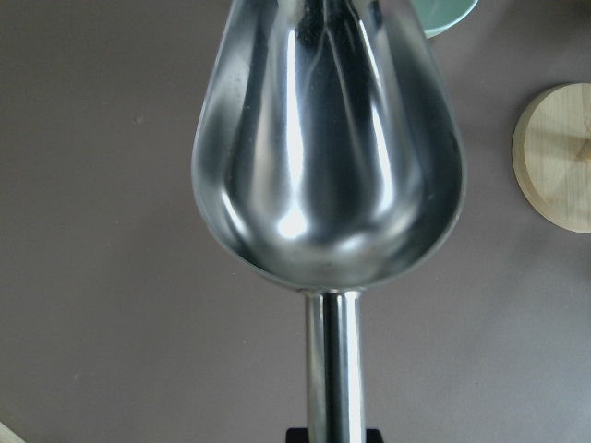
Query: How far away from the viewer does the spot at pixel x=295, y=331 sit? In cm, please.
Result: That's 38.4 centimeters.
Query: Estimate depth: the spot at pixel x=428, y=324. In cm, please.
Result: The depth is 39.6 centimeters.
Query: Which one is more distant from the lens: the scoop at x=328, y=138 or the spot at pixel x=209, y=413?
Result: The spot at pixel x=209, y=413 sits farther back.
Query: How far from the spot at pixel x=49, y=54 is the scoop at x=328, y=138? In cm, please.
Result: Roughly 36.5 centimeters in a straight line.
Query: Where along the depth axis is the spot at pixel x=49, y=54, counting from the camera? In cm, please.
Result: Maybe 39.0 centimeters.
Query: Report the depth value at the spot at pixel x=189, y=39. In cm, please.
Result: Estimated at 40.3 centimeters.
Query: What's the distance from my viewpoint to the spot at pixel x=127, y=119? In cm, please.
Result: Close to 39.0 centimeters.
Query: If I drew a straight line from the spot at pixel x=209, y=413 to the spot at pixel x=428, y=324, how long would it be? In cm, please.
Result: It comes to 21.1 centimeters.
